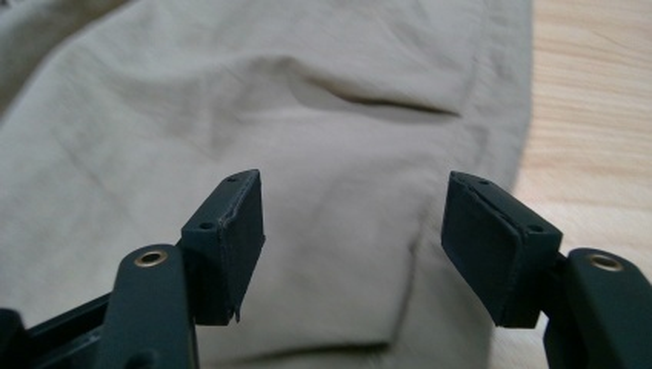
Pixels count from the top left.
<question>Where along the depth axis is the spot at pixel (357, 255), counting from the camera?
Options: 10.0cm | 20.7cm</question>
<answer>10.0cm</answer>
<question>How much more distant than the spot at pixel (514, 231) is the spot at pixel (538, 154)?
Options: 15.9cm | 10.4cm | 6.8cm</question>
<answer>6.8cm</answer>
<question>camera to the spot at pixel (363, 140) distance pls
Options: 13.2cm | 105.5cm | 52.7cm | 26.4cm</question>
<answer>13.2cm</answer>
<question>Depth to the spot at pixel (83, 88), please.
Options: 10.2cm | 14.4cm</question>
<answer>14.4cm</answer>
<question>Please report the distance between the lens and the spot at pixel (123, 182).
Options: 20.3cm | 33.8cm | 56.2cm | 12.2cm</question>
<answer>12.2cm</answer>
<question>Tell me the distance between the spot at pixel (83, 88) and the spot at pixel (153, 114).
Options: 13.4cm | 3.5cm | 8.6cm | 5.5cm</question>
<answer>3.5cm</answer>
